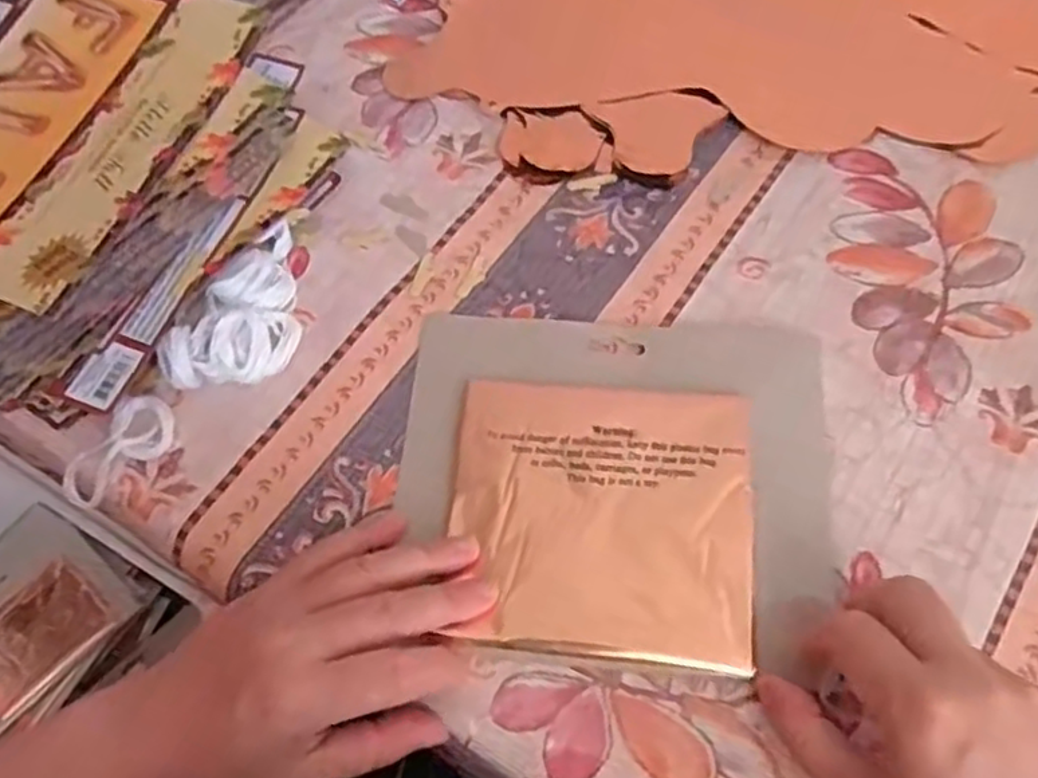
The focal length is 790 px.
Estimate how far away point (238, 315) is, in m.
0.382
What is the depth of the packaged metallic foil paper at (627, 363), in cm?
35.8
